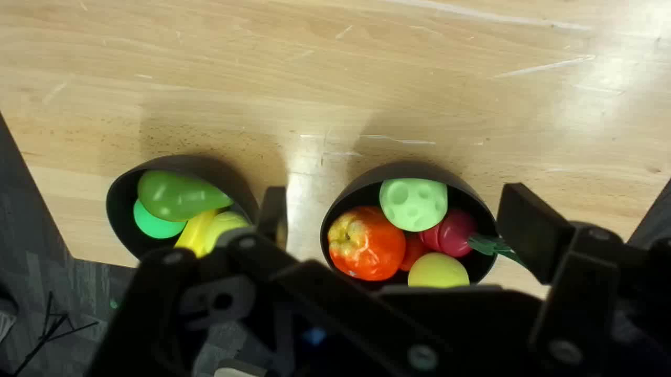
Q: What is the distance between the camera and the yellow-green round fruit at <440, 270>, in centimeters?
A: 37.2 cm.
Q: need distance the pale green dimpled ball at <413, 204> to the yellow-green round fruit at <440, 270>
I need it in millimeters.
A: 73 mm.
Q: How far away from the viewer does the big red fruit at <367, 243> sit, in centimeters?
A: 36.3 cm.
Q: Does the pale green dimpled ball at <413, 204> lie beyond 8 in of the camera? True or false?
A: True.
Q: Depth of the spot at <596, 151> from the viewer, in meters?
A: 0.358 m.
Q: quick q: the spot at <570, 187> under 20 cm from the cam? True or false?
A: False.
